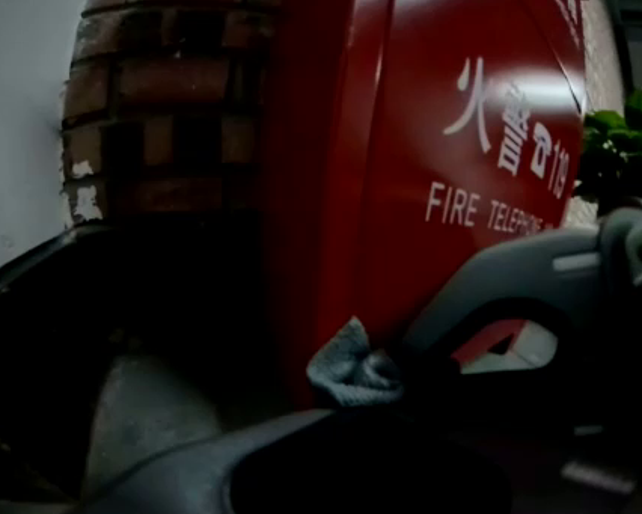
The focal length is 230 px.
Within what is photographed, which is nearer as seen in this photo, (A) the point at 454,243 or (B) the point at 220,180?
(A) the point at 454,243

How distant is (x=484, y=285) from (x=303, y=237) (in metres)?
0.076

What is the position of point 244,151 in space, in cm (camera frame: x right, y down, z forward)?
(-8.1, -11.2, 23.4)

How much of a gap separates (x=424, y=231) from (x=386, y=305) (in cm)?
3.7

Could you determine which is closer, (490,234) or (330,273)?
(330,273)

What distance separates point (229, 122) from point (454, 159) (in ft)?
0.716

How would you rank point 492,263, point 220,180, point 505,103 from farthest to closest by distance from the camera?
point 220,180, point 505,103, point 492,263

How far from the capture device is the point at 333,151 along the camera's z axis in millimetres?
74

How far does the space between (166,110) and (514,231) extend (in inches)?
12.64

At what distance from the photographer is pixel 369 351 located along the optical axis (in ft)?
0.372

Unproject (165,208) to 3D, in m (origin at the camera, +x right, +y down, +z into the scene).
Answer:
(-0.161, -0.053, 0.218)

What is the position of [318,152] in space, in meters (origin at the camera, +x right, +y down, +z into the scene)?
(-0.001, -0.039, 0.083)

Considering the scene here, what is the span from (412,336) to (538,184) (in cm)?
16.3

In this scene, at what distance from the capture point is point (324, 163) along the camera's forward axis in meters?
0.078

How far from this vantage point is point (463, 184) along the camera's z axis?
109 millimetres

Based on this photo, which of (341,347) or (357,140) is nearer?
(357,140)

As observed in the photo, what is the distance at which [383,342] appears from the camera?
0.115 m

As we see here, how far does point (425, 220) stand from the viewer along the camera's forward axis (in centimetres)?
9.4

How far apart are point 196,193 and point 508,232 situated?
279 mm

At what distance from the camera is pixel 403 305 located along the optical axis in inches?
4.02

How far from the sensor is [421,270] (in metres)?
0.101

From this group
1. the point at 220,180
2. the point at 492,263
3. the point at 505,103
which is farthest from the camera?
the point at 220,180

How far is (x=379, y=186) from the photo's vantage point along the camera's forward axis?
8.2 centimetres
